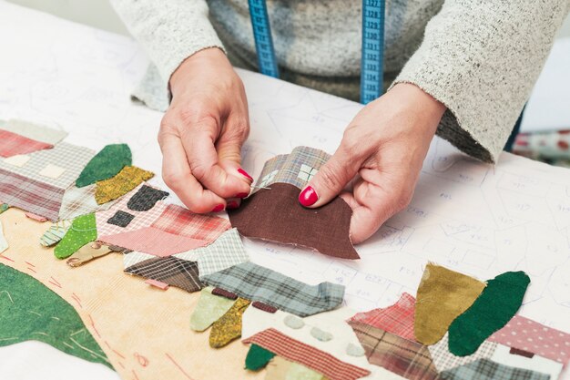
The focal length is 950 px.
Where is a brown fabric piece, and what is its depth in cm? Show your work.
Location: (295, 221)
Edges: (230, 210), (348, 234)
Size in the image = √((348 − 230)² + (234 − 210)²) = 120 px
True size ≈ 11.0 cm
Distance = focal length × true size / size in the image = 950 × 11.0 / 120 = 87.1 cm
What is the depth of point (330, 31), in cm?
106.9
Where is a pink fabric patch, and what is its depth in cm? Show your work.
Location: (391, 317)
Edges: (349, 321), (412, 316)
Size in the image = √((412 − 349)² + (321 − 316)²) = 63 px
True size ≈ 5.4 cm
Distance = focal length × true size / size in the image = 950 × 5.4 / 63 = 81.4 cm
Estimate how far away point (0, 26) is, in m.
1.227
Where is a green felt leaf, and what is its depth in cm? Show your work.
Location: (488, 313)
Edges: (452, 353), (524, 272)
Size in the image = √((524 − 452)² + (353 − 272)²) = 108 px
True size ≈ 9.0 cm
Distance = focal length × true size / size in the image = 950 × 9.0 / 108 = 79.2 cm
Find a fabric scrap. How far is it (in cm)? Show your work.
Location: (278, 290)
Edges: (201, 277), (340, 302)
Size in the image = √((340 − 201)² + (302 − 277)²) = 141 px
True size ≈ 12.2 cm
Distance = focal length × true size / size in the image = 950 × 12.2 / 141 = 82.2 cm
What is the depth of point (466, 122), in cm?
90.3
